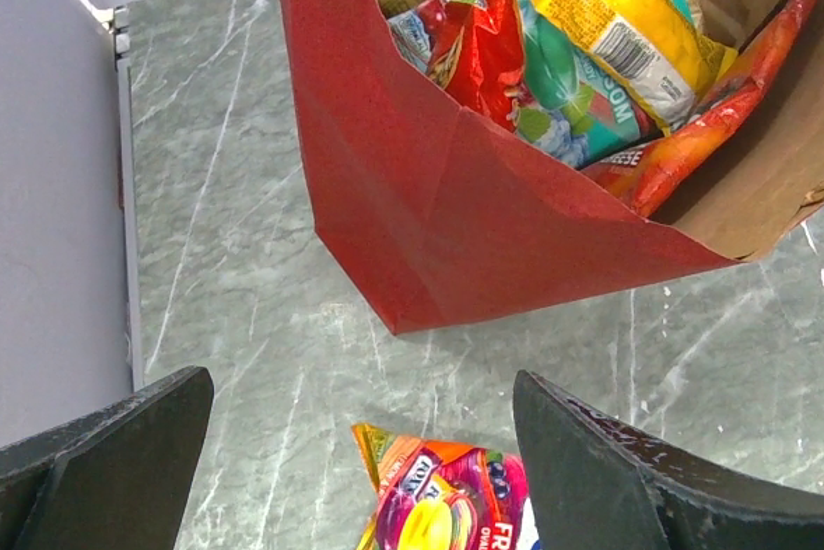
| side offset the yellow packet near <624, 20> | Right 4.7 inches. |
